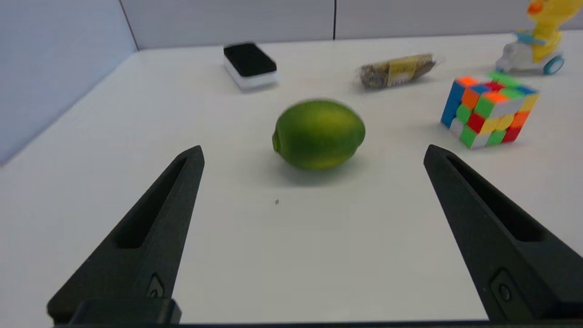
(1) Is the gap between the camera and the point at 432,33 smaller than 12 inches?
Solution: no
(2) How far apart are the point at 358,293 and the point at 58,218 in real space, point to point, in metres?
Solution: 0.267 metres
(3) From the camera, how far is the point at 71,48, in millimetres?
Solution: 432 millimetres
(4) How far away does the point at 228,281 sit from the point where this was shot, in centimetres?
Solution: 21.0 centimetres
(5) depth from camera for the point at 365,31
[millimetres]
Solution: 592 millimetres
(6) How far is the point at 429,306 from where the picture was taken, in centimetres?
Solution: 19.0 centimetres
